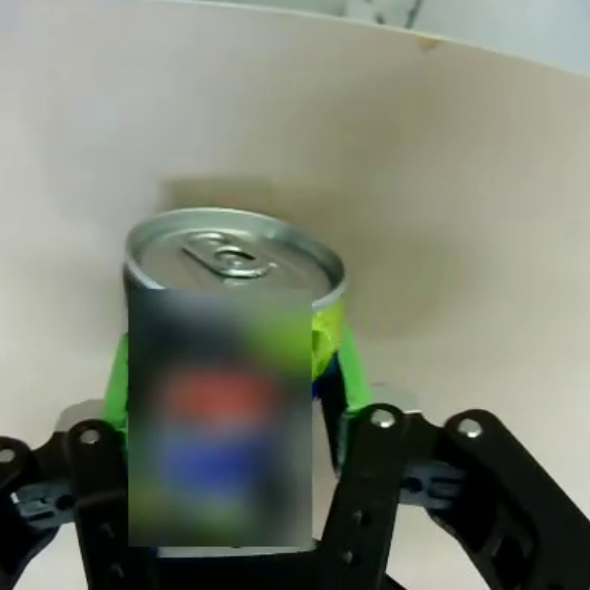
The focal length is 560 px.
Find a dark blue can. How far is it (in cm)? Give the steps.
Location: (221, 314)
Opposite edges: (129, 376), (313, 378)
Apparent size = sqrt((313 - 129)^2 + (378 - 376)^2) = 184 px
Actual size: about 3.5 cm
Depth = focal length * actual size / apparent size = 560 * 3.5 / 184 = 10.7 cm
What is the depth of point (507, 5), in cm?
86.8
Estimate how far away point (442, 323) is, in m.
0.158
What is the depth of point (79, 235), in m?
0.150
